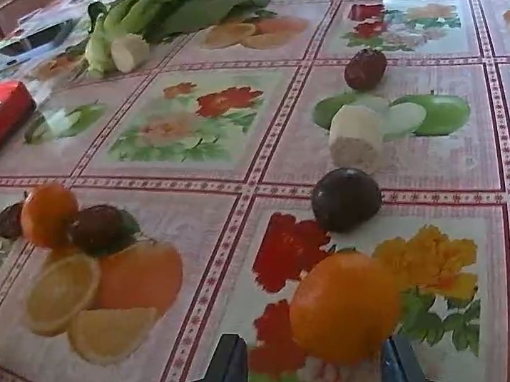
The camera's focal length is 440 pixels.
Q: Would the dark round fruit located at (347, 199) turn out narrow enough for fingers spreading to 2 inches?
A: yes
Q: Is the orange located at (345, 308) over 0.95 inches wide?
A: yes
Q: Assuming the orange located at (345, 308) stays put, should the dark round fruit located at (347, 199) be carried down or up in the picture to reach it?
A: down
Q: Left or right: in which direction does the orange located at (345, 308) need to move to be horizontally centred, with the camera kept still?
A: left
